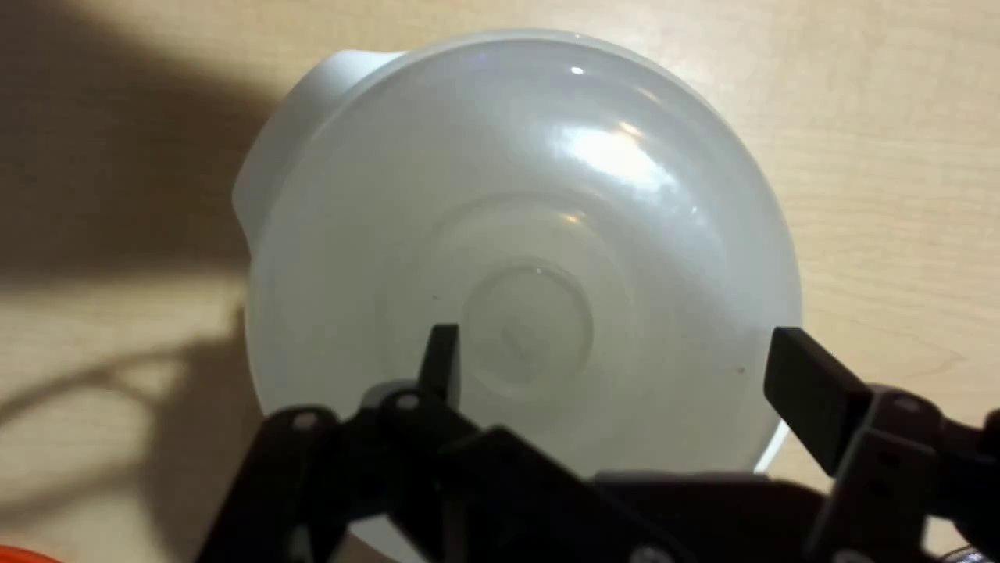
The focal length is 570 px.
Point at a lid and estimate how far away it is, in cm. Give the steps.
Position in the image: (459, 145)
Edges: (280, 194), (799, 298)
Size in pixels = √((799 − 280)² + (298 − 194)²) = 529 px
Actual size ≈ 16.8 cm
Distance = focal length × actual size / size in pixels = 570 × 16.8 / 529 = 18.1 cm
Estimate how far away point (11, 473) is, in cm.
31.0
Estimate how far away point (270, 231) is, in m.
0.175
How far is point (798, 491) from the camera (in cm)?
9.3
